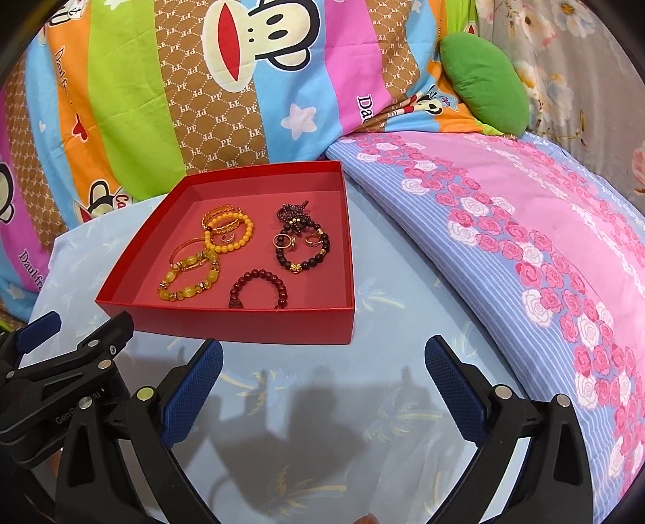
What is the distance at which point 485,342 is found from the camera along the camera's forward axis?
0.585ft

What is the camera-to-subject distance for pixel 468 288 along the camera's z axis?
18.9 centimetres

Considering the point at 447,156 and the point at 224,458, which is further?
the point at 447,156

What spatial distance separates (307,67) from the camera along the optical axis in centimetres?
30.6

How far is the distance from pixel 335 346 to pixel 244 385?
0.078m

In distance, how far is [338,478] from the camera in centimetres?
12.1

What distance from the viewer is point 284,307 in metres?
0.217

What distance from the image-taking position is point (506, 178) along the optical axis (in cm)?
31.0

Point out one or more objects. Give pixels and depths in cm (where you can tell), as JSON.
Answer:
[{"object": "red box", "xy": [225, 321], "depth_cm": 16.8}, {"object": "dark red bead bracelet", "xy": [258, 288]}, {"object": "striped cartoon-monkey quilt", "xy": [162, 81]}, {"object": "yellow stone bracelet", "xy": [187, 279]}, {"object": "light blue round table", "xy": [403, 321], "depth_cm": 20.2}, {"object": "pink rose-print pillow", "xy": [524, 242], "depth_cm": 21.1}]

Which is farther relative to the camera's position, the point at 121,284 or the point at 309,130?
the point at 309,130

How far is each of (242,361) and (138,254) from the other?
186 millimetres

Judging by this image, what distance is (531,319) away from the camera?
150 millimetres

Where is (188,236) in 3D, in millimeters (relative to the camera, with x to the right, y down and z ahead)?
(-180, -46, 298)

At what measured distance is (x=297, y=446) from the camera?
138 millimetres

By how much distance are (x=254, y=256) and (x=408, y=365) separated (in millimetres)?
189

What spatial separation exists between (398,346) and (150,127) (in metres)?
0.463

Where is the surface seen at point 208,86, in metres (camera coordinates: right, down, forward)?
(-0.176, -0.281, 0.274)

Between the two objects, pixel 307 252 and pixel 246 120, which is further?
pixel 246 120
